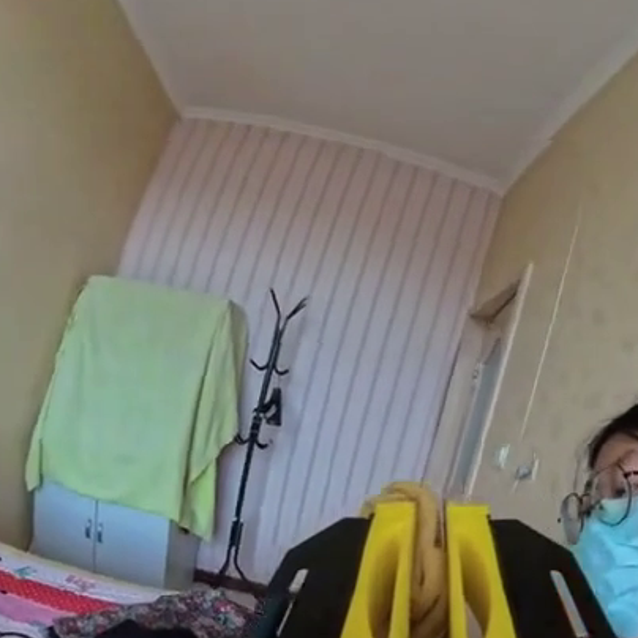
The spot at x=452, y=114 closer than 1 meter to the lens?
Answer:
no
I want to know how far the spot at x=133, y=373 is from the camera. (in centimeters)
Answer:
The spot at x=133, y=373 sits about 222.5 centimeters away.
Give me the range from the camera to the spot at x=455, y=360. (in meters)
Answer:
About 2.281 meters from the camera.
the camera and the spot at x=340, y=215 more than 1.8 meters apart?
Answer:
yes
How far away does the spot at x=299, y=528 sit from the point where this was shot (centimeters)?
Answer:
Depth: 218.2 centimeters.
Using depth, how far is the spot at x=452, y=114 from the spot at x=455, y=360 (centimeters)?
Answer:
About 128.5 centimeters.
